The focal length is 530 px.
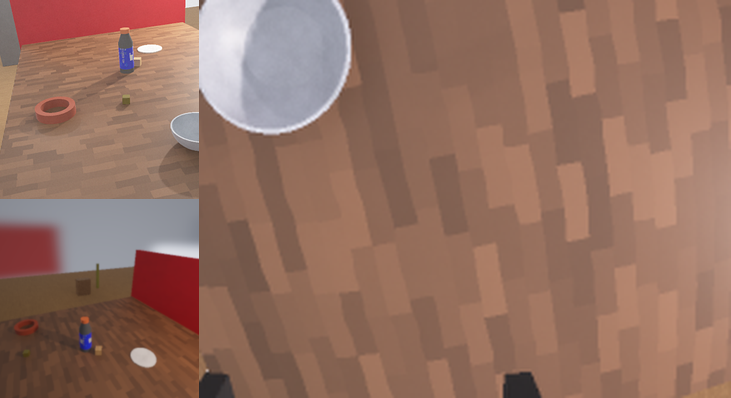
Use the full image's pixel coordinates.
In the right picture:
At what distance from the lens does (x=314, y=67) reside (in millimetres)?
359

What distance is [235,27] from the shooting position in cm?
34.0

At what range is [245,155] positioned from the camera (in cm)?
38.0

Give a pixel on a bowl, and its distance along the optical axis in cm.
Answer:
(271,48), 35.3 cm

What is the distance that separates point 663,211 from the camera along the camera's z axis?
0.415m

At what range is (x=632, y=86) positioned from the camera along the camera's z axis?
382mm

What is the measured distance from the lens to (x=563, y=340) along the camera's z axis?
0.446 m

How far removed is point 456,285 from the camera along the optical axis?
42.3 cm

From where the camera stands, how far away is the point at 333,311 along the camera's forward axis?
0.424m
